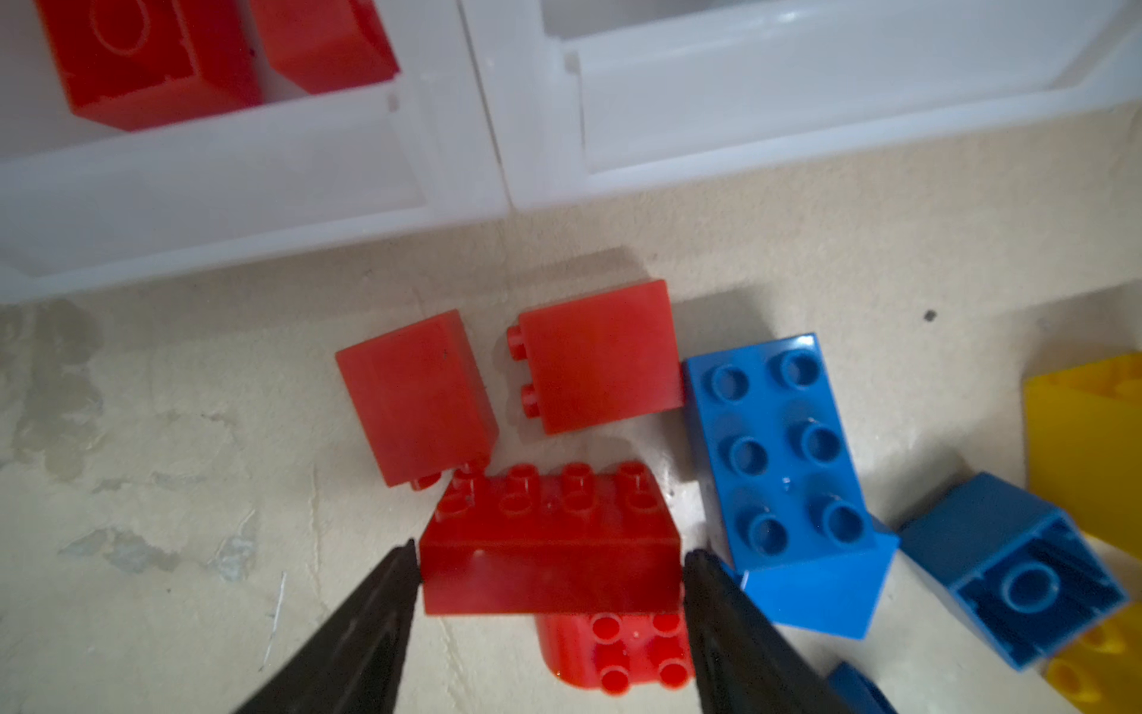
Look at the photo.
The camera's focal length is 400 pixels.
Guess how far the red studded plastic brick at (568, 541) is from the lens. I need it in millimeters. Answer: 95 mm
Give me the depth of the blue brick at (783, 499). I need it in millimeters. Answer: 94 mm
Give me a length estimate for the red studded plastic brick at (568, 541). I need it in millimeters. Answer: 62 mm
